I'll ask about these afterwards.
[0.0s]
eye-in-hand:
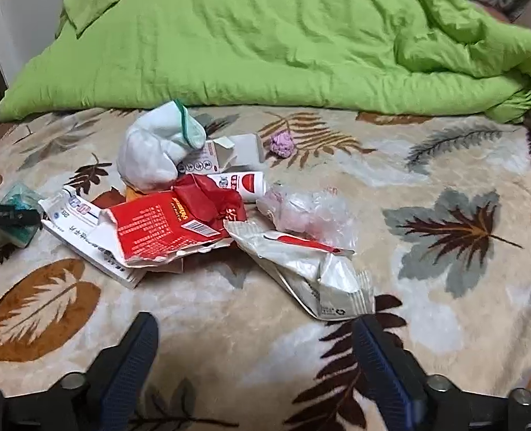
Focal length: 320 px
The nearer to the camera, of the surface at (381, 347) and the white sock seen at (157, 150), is the surface at (381, 347).
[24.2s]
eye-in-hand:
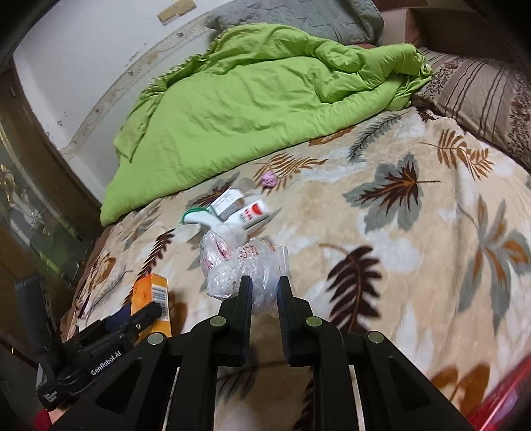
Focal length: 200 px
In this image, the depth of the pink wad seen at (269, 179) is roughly 14.1 in.
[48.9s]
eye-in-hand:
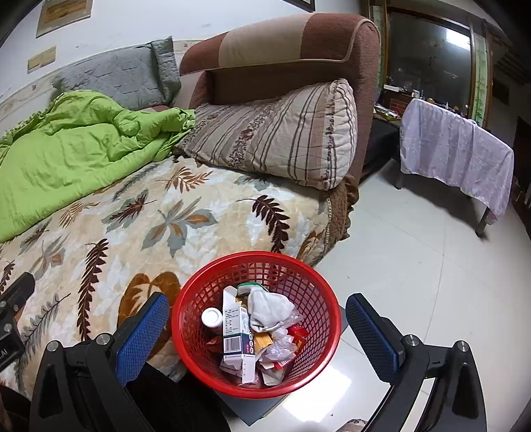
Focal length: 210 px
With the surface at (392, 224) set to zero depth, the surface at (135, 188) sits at -22.7 in.
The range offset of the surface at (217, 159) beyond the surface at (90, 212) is 7.3 in.
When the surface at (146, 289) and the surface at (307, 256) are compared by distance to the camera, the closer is the surface at (146, 289).
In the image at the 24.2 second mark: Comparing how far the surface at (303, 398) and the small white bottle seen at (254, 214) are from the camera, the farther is the small white bottle seen at (254, 214).
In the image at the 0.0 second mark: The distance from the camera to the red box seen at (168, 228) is 9.8 in.
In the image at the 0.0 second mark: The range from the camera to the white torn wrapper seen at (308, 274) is 8.3 in.
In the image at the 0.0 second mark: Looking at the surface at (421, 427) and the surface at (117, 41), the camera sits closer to the surface at (421, 427).
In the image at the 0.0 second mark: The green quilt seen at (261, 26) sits 19.7 in from the camera.
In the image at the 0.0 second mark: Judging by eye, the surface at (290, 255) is 8.4 in from the camera.
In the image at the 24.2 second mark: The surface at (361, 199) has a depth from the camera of 10.0 in.
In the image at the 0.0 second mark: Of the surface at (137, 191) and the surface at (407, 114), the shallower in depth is the surface at (137, 191).
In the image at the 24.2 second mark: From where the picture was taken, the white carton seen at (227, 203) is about 12.6 in away.
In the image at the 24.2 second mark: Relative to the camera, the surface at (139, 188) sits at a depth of 22.8 in.
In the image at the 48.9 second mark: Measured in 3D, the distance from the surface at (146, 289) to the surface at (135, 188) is 14.9 in.
